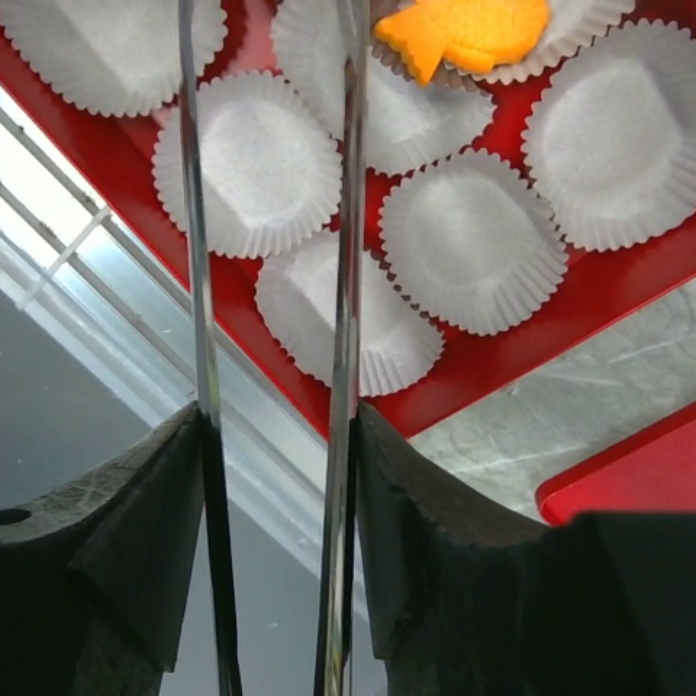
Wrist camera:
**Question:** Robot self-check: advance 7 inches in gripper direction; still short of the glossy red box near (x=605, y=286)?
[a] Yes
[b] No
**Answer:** b

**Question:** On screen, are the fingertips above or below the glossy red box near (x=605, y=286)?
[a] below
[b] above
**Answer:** a

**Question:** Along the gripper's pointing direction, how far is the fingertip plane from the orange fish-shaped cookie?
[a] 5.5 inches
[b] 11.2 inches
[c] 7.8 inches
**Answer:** a

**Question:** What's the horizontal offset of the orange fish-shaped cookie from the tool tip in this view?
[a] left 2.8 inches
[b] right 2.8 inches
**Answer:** b

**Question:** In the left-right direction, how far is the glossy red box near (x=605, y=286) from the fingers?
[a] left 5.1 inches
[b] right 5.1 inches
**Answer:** b

